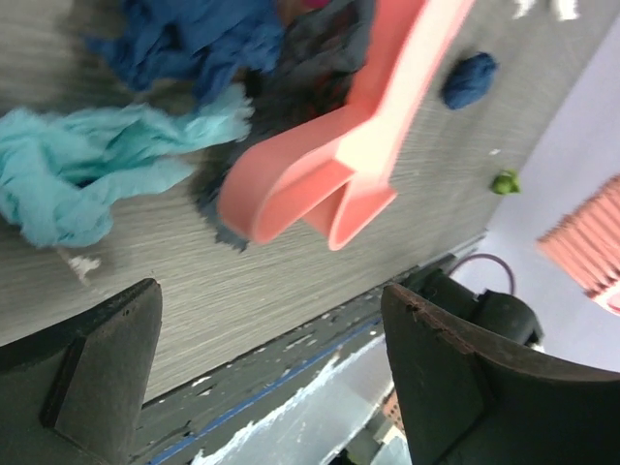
[request] Which is the more faraway one, pixel (108, 133) or pixel (305, 268)?
[reply] pixel (305, 268)
[request] Say which is more distant from the camera: pixel (14, 195) or pixel (404, 404).
[reply] pixel (404, 404)
[request] What distance separates pixel (387, 46) from the camera (inches)?
[reply] 5.6
[request] what is distance between pixel (14, 195) and pixel (387, 46)
Use inches.
[reply] 4.8
[request] Between pixel (131, 112) and pixel (325, 350), what's closest to the camera?
[reply] pixel (131, 112)
[request] How long would a straight line from pixel (404, 404) to pixel (108, 133) be (inches)?
[reply] 4.4
